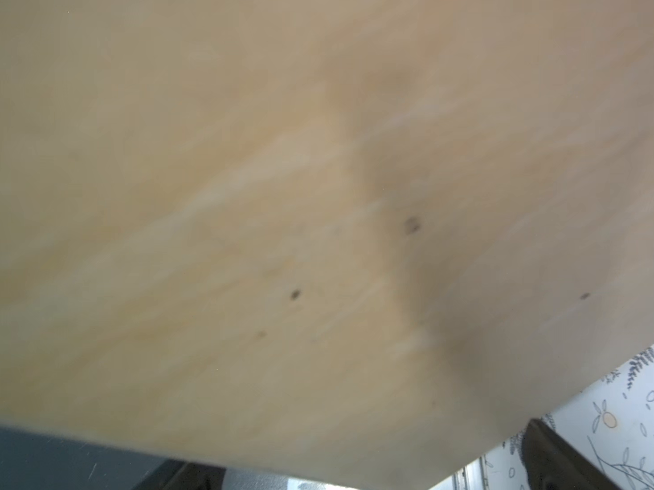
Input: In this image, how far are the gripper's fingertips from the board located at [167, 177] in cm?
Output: 8.7 centimeters
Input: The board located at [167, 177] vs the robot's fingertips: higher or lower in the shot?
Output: higher
